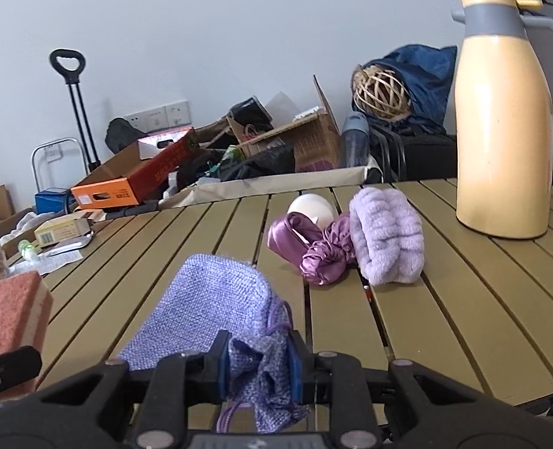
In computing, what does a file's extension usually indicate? It usually indicates the file's type or format.
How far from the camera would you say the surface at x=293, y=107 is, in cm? approximately 106.2 cm
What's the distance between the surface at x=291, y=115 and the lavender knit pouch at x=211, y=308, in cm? approximately 98.2 cm
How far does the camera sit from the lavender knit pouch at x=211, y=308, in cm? approximately 17.4 cm
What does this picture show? A gripper holds a purple fabric item over a slatted table, with more items on the table and a pile of boxes and bags against the wall behind it.
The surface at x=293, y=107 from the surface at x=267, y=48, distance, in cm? approximately 26.7 cm
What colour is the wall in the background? Pale bluish-grey
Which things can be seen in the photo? Gripper, slatted table, fabric items, jug, boxes, bags
